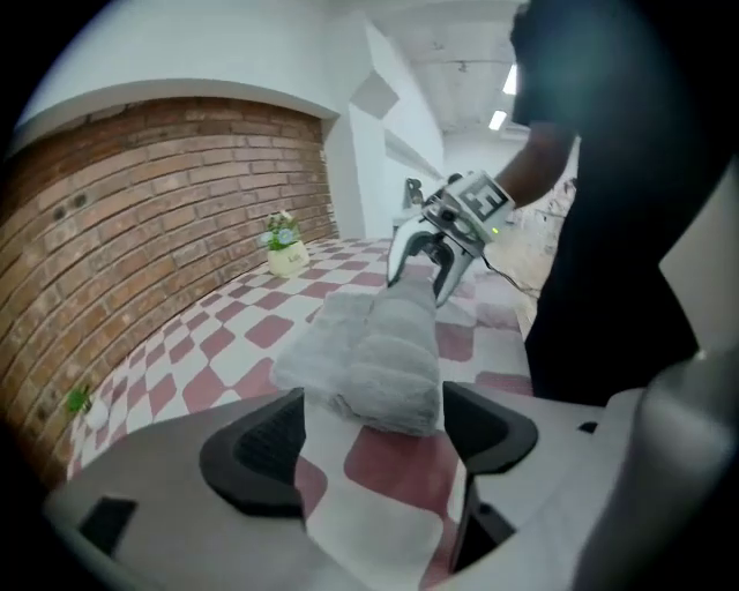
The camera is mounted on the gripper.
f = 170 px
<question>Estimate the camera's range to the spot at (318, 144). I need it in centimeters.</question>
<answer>75.3 cm</answer>
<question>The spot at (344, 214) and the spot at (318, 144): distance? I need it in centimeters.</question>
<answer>43.2 cm</answer>
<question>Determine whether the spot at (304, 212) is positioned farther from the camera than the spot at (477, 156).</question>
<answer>no</answer>
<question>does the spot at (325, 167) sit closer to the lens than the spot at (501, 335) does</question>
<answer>no</answer>
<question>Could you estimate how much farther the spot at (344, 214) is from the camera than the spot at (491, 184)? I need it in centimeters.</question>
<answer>79.9 cm</answer>
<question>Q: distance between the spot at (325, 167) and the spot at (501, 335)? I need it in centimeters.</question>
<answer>112.7 cm</answer>
